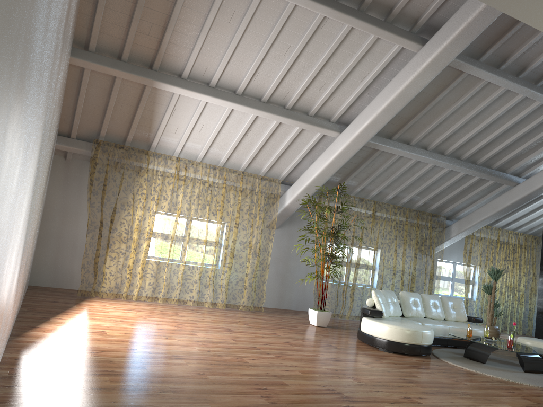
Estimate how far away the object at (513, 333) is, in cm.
672.4
